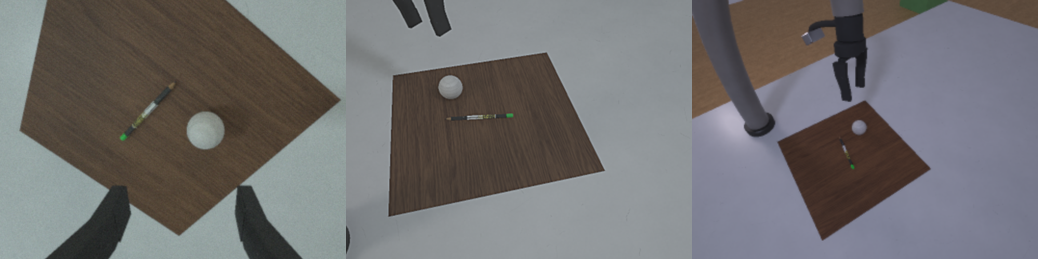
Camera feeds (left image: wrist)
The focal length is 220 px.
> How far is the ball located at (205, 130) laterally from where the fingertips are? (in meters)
Right: 0.018 meters
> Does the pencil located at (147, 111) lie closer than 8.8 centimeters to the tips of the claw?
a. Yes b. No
b
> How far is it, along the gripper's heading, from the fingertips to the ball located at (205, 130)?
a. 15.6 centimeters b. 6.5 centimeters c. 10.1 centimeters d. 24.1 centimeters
c
